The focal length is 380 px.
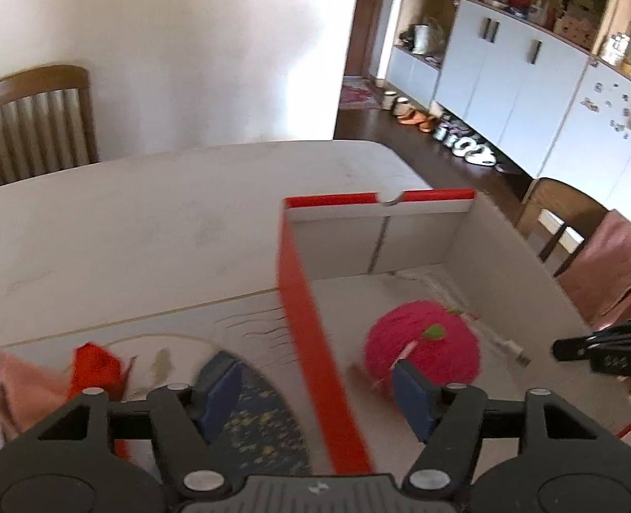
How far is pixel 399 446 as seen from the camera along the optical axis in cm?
27.3

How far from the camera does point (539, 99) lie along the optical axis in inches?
64.72

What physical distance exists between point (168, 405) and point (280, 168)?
47.2 cm

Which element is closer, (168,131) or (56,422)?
(56,422)

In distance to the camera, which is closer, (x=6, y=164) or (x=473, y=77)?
(x=6, y=164)

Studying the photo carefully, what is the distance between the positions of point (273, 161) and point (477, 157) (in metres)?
1.98

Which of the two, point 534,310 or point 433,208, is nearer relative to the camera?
point 534,310

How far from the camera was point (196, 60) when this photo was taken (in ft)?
3.34

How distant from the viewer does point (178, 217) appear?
1.427 feet

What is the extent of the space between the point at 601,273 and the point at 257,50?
1.10 meters

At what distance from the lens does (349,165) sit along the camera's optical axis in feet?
1.83

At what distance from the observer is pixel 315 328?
234mm

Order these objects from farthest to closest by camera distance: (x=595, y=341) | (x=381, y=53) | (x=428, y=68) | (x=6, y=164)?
1. (x=381, y=53)
2. (x=428, y=68)
3. (x=6, y=164)
4. (x=595, y=341)

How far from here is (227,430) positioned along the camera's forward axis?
10.68 inches

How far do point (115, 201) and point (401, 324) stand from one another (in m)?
0.38

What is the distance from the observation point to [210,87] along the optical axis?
1104 mm

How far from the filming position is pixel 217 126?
3.963 ft

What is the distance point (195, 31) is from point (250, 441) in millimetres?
1098

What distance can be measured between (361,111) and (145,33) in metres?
1.85

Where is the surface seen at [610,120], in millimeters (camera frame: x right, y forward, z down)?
(1346, 1296, -645)

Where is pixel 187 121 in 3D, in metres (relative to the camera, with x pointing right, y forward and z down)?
(-0.415, 1.151, -0.443)

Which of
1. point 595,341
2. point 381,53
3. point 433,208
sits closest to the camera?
point 595,341

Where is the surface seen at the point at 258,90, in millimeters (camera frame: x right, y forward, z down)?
(-188, 1177, -549)
